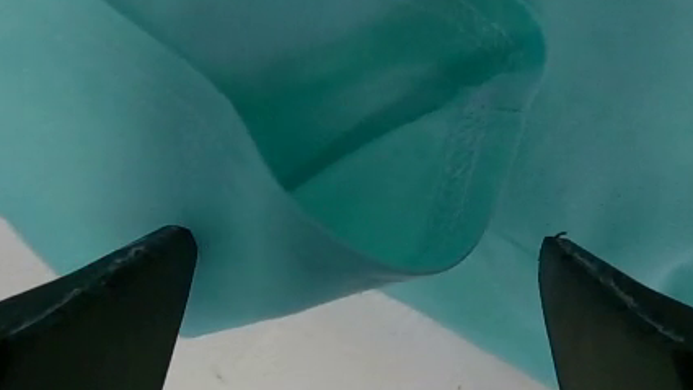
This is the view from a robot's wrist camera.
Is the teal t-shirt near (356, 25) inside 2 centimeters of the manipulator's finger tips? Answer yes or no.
No.
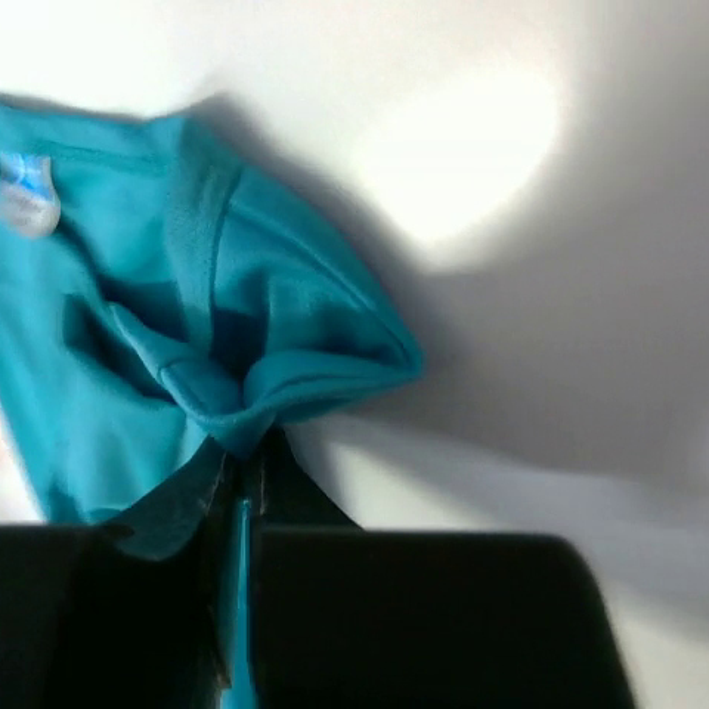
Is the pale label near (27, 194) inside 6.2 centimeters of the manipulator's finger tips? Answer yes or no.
No.
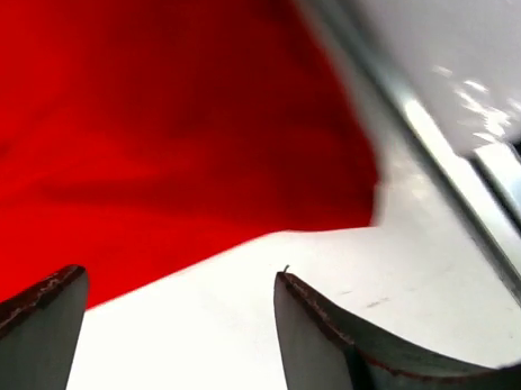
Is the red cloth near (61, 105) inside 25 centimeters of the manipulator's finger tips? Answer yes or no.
Yes.
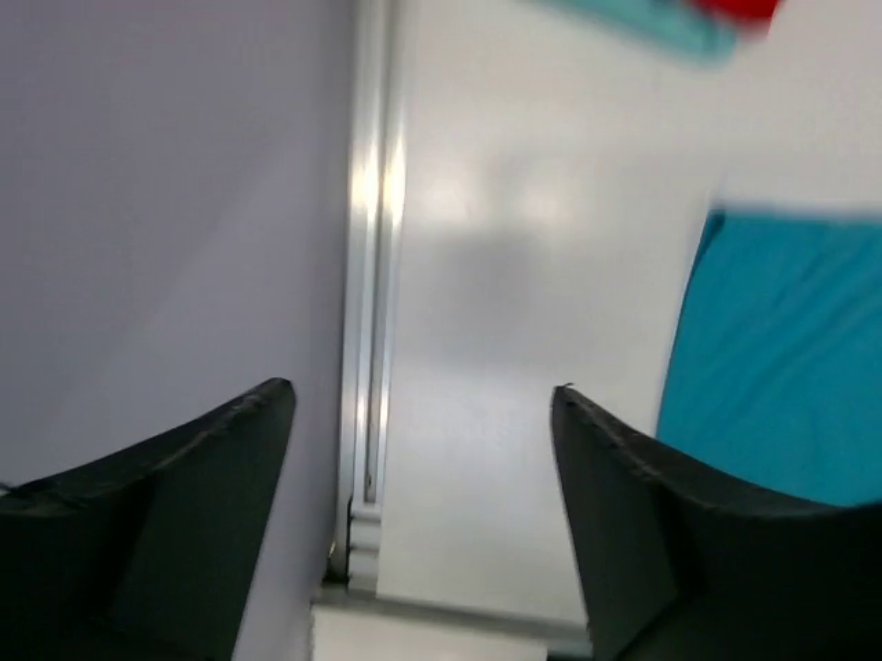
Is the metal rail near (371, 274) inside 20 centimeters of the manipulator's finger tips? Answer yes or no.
No.
